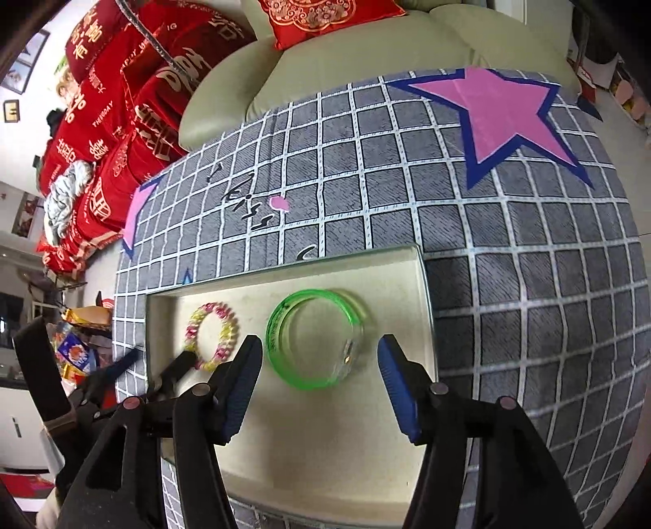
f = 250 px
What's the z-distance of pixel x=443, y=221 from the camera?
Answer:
Its depth is about 17.2 cm.
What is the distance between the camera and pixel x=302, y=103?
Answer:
About 25.7 cm from the camera.
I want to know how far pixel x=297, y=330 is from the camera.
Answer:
Estimated at 20.0 cm.
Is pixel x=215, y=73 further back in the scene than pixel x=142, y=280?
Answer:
yes
